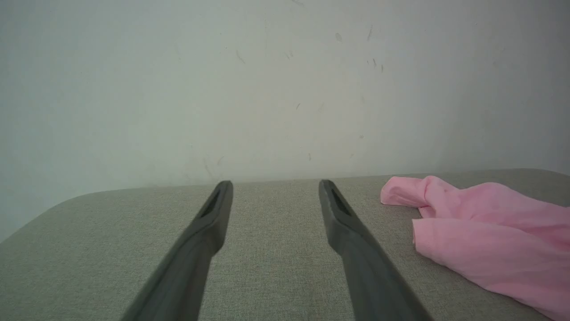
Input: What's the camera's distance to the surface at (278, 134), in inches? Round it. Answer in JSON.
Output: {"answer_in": 21}
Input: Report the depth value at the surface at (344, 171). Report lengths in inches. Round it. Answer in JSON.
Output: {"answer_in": 23}
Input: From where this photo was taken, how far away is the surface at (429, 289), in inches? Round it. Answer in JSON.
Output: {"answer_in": 8}
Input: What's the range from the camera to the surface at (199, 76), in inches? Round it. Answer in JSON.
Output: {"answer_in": 18}
